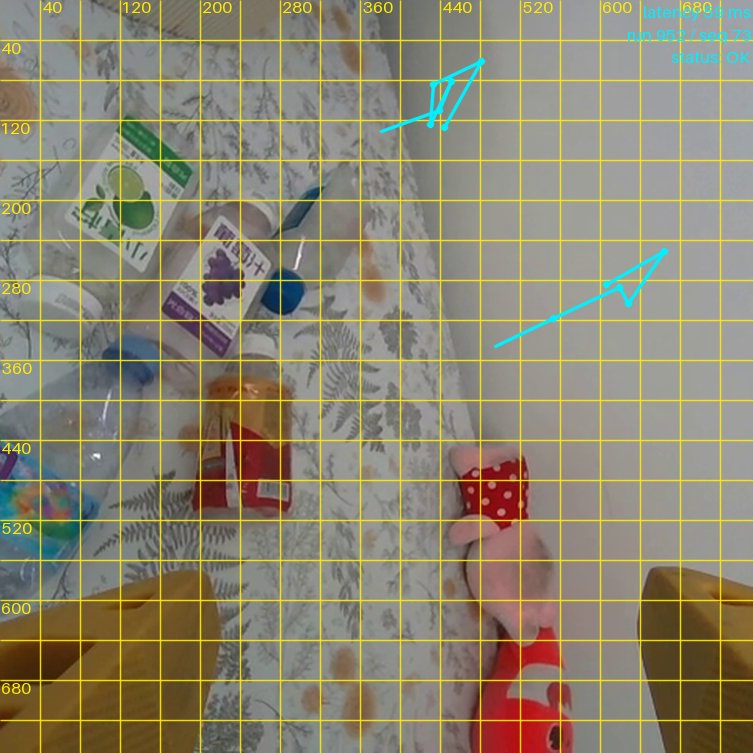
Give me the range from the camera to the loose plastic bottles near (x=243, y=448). About 39.9 centimeters.
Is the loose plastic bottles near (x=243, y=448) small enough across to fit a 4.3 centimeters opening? No.
